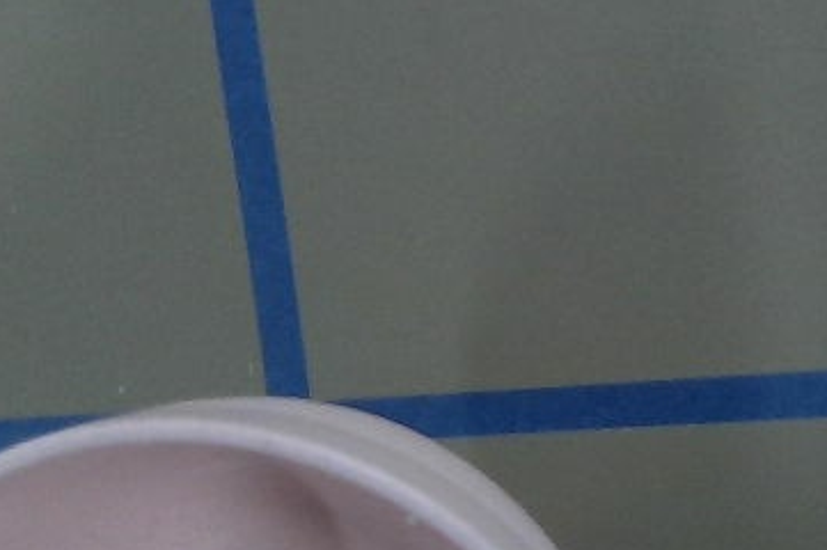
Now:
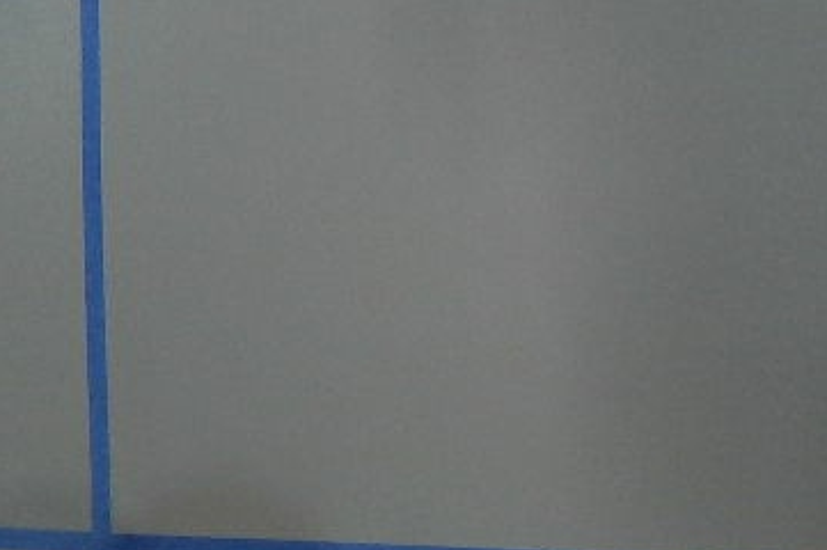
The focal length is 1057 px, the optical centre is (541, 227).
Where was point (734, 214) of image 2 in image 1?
out of view
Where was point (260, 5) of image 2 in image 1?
out of view
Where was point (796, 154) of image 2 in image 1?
out of view
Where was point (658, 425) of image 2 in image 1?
out of view
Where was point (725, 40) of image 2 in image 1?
out of view
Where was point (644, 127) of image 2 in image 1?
out of view
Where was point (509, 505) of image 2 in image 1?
out of view
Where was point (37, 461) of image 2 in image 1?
[168, 304]
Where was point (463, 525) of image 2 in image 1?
out of view
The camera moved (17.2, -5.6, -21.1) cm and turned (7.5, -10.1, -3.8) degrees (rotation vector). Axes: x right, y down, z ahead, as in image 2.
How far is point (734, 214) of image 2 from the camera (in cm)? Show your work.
Same point in image 1: out of view, so can't triangulate
Estimated depth ≈ 35.9 cm
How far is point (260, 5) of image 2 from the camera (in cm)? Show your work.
Same point in image 1: out of view, so can't triangulate
Estimated depth ≈ 42.2 cm
